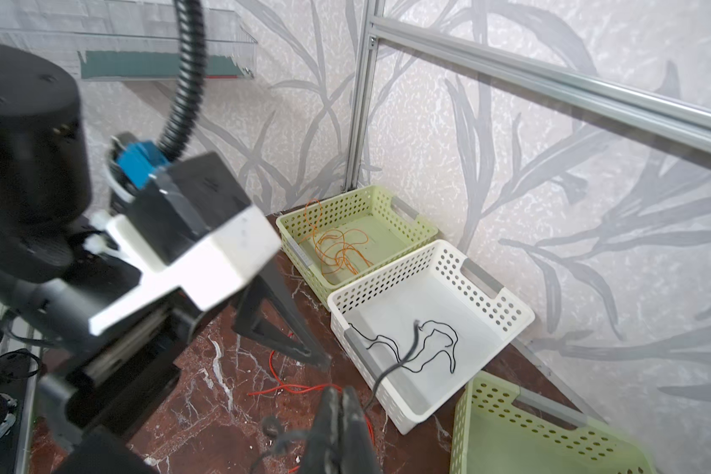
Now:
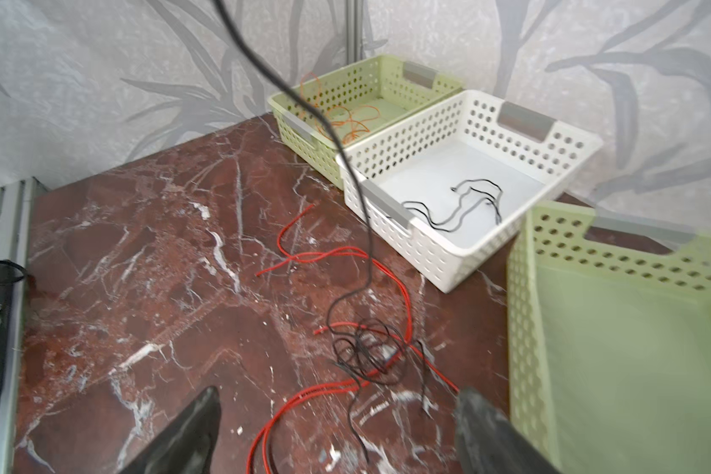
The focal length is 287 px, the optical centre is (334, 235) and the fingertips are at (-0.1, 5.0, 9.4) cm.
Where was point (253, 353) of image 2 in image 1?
out of view
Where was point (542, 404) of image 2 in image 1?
out of view
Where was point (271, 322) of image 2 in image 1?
[256, 447]
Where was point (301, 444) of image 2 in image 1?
out of view
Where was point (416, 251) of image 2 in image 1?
[382, 399]
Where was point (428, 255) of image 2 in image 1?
[391, 407]
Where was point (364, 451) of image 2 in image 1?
out of view
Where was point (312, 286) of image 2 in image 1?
[294, 412]
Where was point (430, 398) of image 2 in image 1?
out of view
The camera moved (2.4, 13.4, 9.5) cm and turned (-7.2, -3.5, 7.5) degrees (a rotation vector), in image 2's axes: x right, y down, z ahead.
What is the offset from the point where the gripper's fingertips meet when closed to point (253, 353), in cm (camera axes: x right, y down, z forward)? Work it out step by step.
In image 1: out of view, so can't triangulate
Depth by eye ≈ 30.6 cm
Right of the camera ≈ -8.7 cm
Down from the camera ≈ 11.8 cm
Offset = (right, down, depth) - fingertips = (-8.7, 11.8, 30.6) - (-0.1, 5.0, 9.4) = (-8.6, 6.8, 21.2) cm
Between the fingers? no
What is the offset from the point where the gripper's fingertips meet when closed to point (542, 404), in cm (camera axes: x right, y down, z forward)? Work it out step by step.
In image 1: out of view, so can't triangulate
Depth by eye ≈ 19.8 cm
Right of the camera ≈ 14.4 cm
Down from the camera ≈ 11.0 cm
Offset = (right, down, depth) - fingertips = (14.4, 11.0, 19.8) - (-0.1, 5.0, 9.4) = (14.5, 6.0, 10.4) cm
Between the fingers? no
